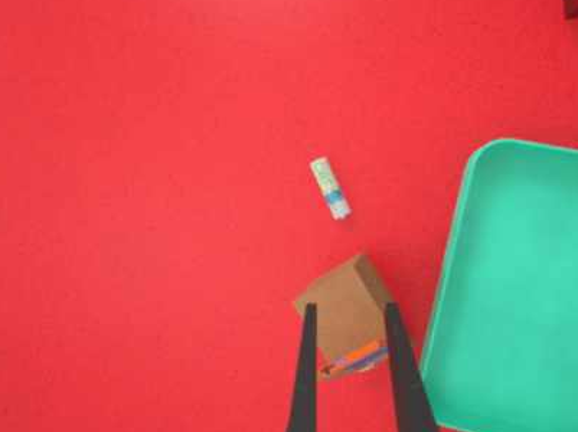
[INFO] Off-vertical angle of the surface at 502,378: 90 degrees
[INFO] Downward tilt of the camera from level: 75 degrees
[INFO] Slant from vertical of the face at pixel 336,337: 90 degrees
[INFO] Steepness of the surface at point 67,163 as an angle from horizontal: 0 degrees
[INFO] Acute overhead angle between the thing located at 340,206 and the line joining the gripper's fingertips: 65 degrees
